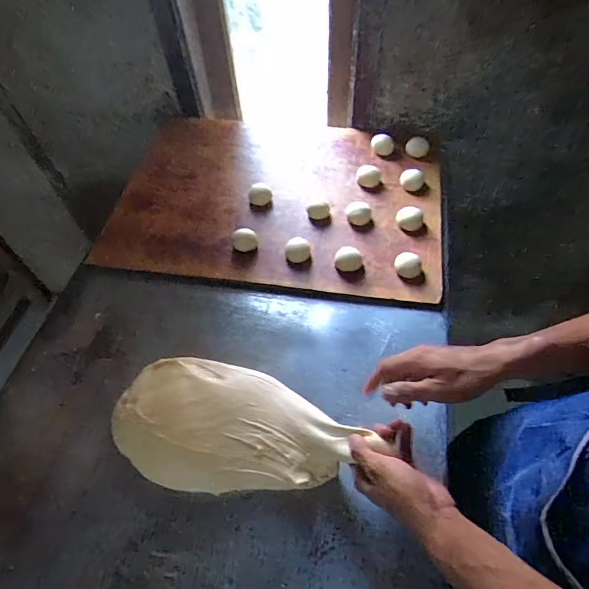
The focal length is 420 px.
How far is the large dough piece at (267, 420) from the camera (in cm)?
52.3
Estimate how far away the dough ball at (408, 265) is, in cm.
66.2
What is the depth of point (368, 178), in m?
0.77
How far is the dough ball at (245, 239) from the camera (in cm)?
71.0
